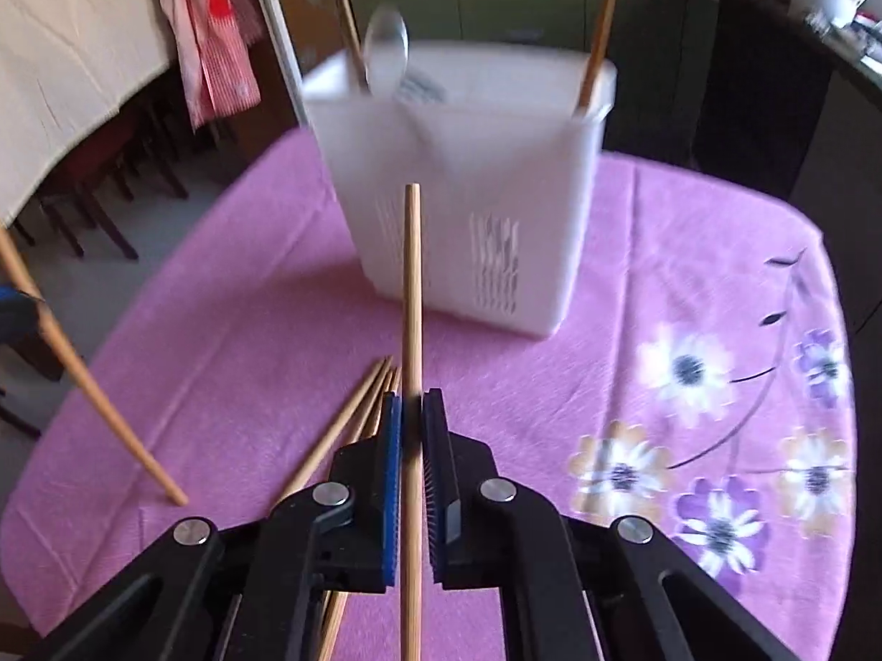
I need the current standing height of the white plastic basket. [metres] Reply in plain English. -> It stands 0.152 m high.
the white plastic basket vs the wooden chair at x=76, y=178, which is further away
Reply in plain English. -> The wooden chair sits farther back.
